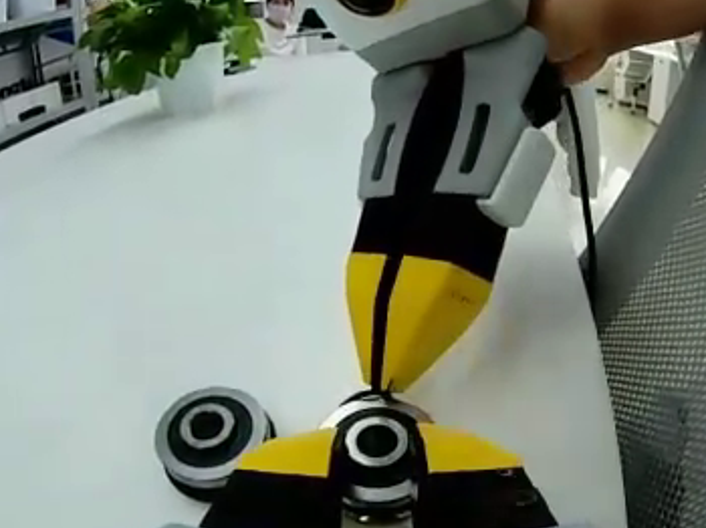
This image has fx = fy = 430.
What depth would a depth sensor at the camera report for pixel (368, 414)? Give it in cm.
13.9
camera-to-pixel (674, 73) minus camera-to-pixel (218, 367)? Give it in cm.
272.3
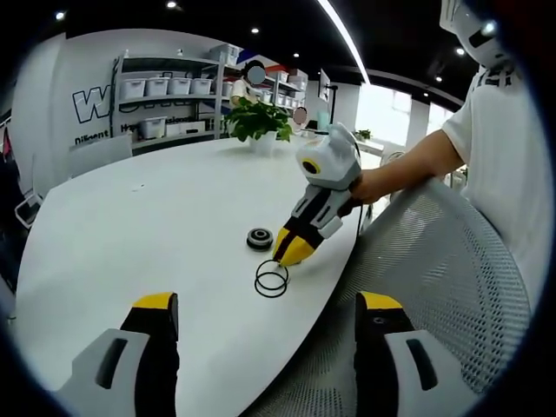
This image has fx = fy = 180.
What depth would a depth sensor at the camera report for pixel (410, 294)? Give it in cm.
13.9
camera-to-pixel (357, 68) minus camera-to-pixel (296, 305)? Give it in cm.
324.6
